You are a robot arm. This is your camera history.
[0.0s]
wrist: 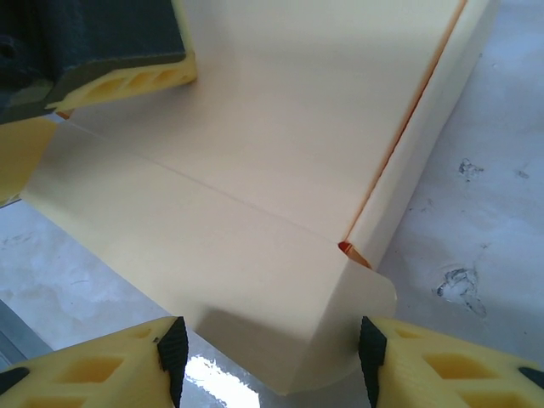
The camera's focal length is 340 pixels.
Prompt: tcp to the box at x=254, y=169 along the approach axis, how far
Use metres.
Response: 0.027

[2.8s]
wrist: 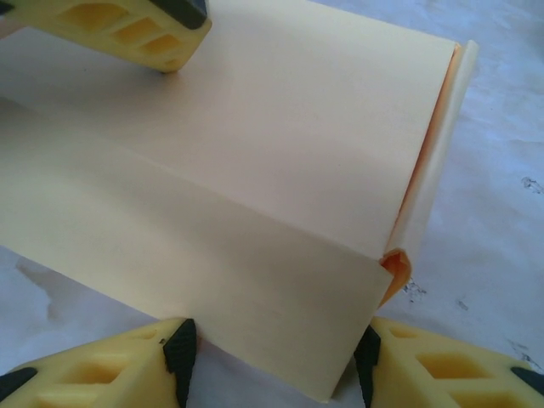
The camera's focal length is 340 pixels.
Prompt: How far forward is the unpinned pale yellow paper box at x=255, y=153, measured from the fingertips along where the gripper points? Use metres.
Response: 0.018

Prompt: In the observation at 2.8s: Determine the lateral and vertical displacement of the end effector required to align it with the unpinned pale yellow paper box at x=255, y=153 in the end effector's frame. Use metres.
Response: left: 0.005, then up: 0.047

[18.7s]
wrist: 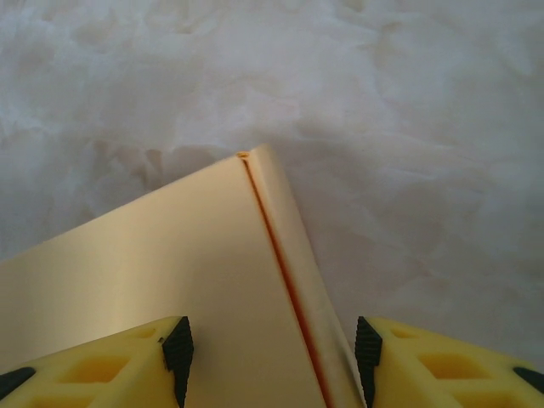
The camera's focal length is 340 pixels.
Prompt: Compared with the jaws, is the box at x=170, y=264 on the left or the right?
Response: left

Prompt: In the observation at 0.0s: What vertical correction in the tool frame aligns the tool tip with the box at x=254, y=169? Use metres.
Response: up: 0.039

